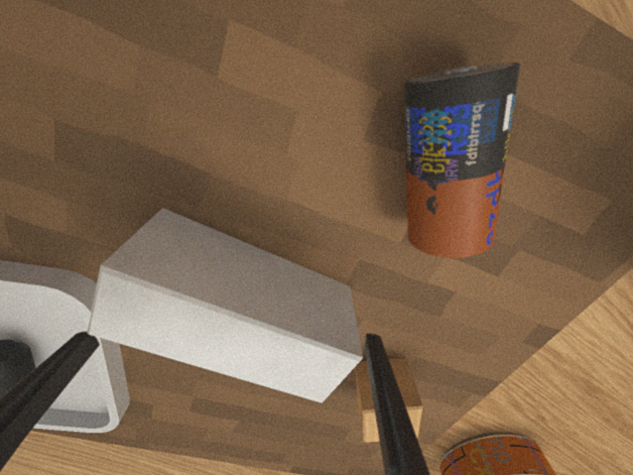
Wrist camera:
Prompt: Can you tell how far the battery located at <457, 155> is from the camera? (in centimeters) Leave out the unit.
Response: 9.0

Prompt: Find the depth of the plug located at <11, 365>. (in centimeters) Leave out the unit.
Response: 15.4

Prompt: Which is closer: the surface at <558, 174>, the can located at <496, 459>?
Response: surface at <558, 174>

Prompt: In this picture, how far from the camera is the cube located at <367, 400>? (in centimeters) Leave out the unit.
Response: 16.3

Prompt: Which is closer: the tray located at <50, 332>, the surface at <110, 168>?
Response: surface at <110, 168>

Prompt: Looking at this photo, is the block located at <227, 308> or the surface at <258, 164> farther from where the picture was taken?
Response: surface at <258, 164>

